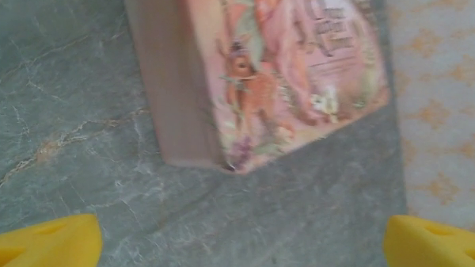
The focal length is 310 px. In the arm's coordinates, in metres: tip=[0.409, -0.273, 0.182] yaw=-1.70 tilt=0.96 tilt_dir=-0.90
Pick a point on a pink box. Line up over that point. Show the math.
Pink box: at (257, 42)
Where the gripper would land: (77, 197)
Offset right in the image ≈ 0.081 m
Offset up in the image ≈ 0.102 m
Image right, in the arm's axes = (cos(yaw), sin(yaw)) = (cos(-1.70), sin(-1.70)) = (-0.129, -0.992)
Image up, in the arm's axes = (-sin(yaw), cos(yaw)) = (0.992, -0.129)
Move = offset right · image right + offset up · image up = 0.081 · (-0.129, -0.992) + 0.102 · (0.992, -0.129) = (0.091, -0.094) m
Goal = tip + move = (0.409, -0.273) + (0.091, -0.094) = (0.500, -0.367) m
Distance to move = √(0.091² + (-0.094)²) = 0.131 m
Already lined up (within 0.02 m)? 0.131 ≥ 0.02, so no
